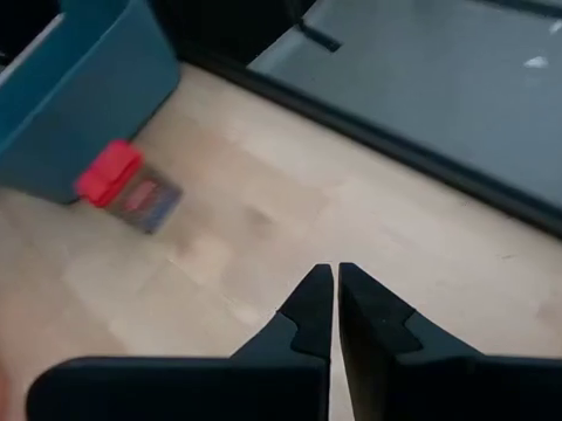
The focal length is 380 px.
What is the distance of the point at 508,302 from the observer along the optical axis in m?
0.281

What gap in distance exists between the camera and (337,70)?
4.847ft

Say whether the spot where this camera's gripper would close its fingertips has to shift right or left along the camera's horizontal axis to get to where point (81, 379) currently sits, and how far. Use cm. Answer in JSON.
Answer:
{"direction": "left", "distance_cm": 3.4}

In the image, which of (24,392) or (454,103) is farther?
(454,103)

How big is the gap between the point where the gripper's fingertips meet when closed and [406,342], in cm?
4.8

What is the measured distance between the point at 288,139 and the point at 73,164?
0.242m

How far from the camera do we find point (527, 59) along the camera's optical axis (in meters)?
1.246

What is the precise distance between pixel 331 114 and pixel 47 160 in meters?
0.300

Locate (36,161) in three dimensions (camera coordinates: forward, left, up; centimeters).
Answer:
(39.7, 24.9, 5.0)

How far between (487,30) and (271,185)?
136.4 centimetres

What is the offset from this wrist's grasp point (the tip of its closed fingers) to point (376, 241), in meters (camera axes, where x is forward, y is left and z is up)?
(0.225, -0.070, -0.008)

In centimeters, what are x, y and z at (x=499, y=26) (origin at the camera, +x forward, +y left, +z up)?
(132.8, -78.6, 66.4)

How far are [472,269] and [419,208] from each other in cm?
6.7

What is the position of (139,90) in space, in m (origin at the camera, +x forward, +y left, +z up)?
(0.450, 0.165, 0.140)

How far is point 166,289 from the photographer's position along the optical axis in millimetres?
385

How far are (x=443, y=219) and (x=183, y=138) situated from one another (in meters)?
0.304

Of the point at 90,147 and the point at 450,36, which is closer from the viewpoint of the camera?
the point at 90,147

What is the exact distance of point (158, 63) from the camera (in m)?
0.453

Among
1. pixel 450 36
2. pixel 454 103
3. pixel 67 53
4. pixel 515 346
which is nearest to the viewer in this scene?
pixel 515 346

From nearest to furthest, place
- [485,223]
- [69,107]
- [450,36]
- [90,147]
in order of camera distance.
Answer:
[485,223]
[69,107]
[90,147]
[450,36]

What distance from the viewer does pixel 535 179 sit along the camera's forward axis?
1089mm

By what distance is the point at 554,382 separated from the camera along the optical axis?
0.112 feet

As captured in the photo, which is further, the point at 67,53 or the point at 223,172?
the point at 67,53

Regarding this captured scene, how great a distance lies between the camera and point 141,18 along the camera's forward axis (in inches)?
15.99

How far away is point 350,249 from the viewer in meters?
0.338

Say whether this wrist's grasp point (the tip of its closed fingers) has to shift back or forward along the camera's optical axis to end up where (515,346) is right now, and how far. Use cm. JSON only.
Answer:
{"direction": "forward", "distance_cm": 16.1}

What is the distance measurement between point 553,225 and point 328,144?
20.8 cm
